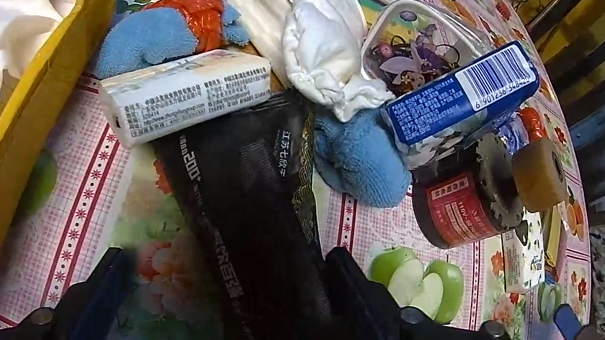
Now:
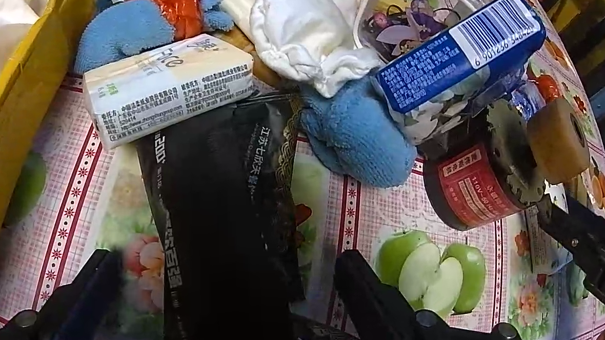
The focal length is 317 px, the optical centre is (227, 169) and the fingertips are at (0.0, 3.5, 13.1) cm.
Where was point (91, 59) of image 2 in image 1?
[113, 64]
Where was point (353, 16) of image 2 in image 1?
[360, 43]
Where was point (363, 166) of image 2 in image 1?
[366, 188]
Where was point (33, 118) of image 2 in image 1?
[48, 116]
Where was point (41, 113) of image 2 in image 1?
[56, 111]
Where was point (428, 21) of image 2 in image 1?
[430, 55]
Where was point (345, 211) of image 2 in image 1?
[342, 226]
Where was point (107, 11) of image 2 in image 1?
[132, 16]
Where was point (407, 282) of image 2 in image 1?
[394, 294]
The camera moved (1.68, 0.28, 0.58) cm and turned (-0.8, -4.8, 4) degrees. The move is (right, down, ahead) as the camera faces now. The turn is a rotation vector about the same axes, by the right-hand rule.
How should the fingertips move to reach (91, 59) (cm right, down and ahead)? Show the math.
Same point in image 1: (113, 64)
Lens distortion: too large to triangulate
Estimated depth ≈ 13.3 cm
Right of the camera ≈ -6.4 cm
Down from the camera ≈ -5.2 cm
Offset = (right, down, depth) - fingertips = (-6.4, -5.2, 13.3) - (0.0, 3.5, 13.1) = (-6.4, -8.7, 0.2) cm
If I closed now, would that point be between the fingertips? no
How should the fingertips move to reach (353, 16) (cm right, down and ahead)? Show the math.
Same point in image 1: (360, 43)
Lens distortion: significant, but it mostly cancels in the depth
Without the rotation = (360, 43) rotated by (0.8, 4.8, -4) degrees = (383, 22)
Shift in x = 383 - 353 = 30 px
Pixels from centre = 383 - 227 = 156 px
Depth = (focal length × move right - pixels from centre × move ahead) / shift = (317 × 1.68 - 156 × 0.58) / 30 = (532.56 - 90.48) / 30 = 442.08 / 30 = 14.7 cm
Right of the camera ≈ 6.7 cm
Down from the camera ≈ -8.2 cm
Offset = (right, down, depth) - fingertips = (6.7, -8.2, 14.7) - (0.0, 3.5, 13.1) = (6.7, -11.7, 1.6) cm
If I closed now, would that point be between the fingertips? no
